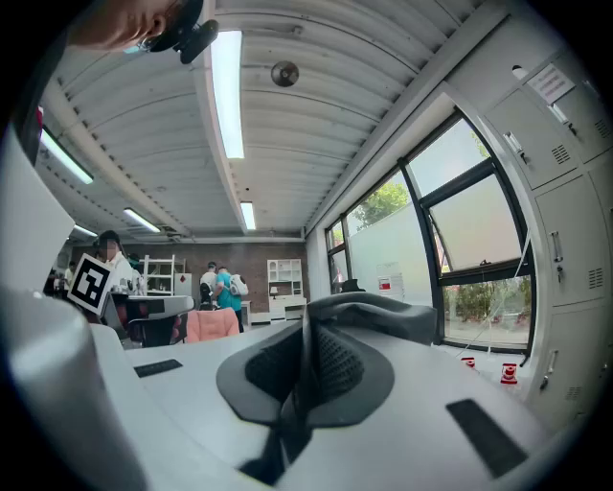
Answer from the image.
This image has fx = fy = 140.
the surface at x=229, y=231 depth: 4.6 m
more distant of the surface at x=387, y=269 / the surface at x=210, y=227: the surface at x=210, y=227
the surface at x=196, y=223 z-depth: 3.8 m
measured depth of the surface at x=283, y=213: 3.8 m
distant one of the surface at x=178, y=255, the surface at x=212, y=137: the surface at x=178, y=255
